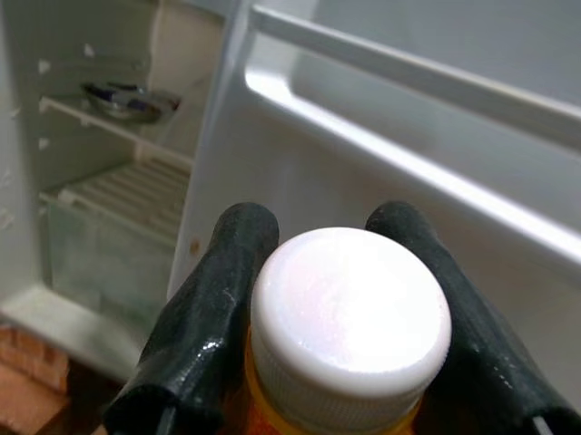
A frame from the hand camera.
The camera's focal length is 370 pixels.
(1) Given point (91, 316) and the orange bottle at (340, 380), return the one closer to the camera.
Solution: The orange bottle at (340, 380).
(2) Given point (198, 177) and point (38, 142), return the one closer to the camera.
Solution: Point (198, 177).
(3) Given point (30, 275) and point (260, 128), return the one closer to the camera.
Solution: Point (260, 128).
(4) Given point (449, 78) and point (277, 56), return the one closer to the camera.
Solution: Point (449, 78).
